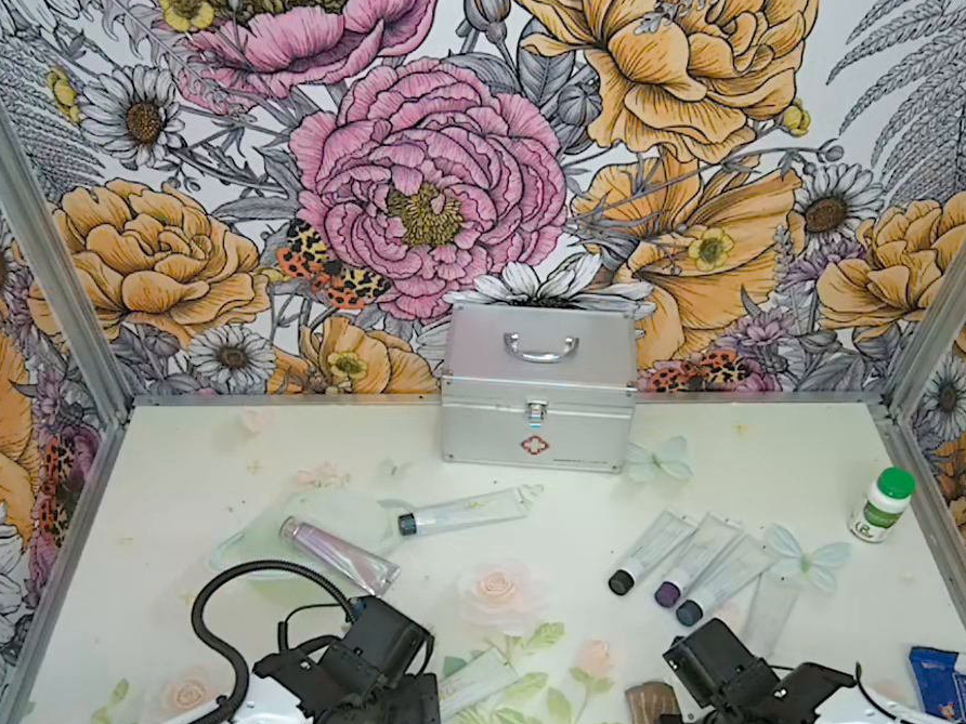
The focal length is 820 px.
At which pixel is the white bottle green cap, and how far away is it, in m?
(887, 501), 1.017 m
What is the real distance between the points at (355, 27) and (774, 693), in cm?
77.4
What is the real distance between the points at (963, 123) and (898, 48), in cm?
13.6
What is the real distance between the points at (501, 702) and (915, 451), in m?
0.763
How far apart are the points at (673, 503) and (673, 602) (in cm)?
17.3
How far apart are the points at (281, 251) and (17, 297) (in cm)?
32.6
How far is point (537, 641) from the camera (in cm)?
98.3
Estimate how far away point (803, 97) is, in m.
0.924
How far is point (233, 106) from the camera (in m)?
0.934
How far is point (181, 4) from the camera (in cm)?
85.0
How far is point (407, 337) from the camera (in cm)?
119.0
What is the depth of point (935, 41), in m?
0.886
